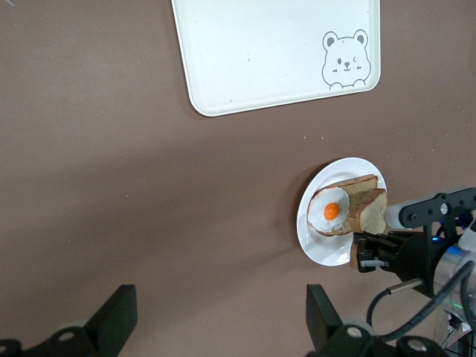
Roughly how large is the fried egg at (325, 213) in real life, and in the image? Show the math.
Actual size ≈ 9.2 cm
Edge pixels: (318, 230), (338, 187)
Size in the image = √((338 - 318)² + (230 - 187)²) = 47 px
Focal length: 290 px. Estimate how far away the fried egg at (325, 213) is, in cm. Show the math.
Distance from the camera = focal length × actual size / size in the image = 290 × 9.2 / 47 = 56.8 cm
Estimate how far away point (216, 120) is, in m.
0.460
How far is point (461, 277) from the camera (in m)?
0.289
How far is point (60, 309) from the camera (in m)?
0.427
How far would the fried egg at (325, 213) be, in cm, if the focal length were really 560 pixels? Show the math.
Distance from the camera = focal length × actual size / size in the image = 560 × 9.2 / 47 = 109.6 cm
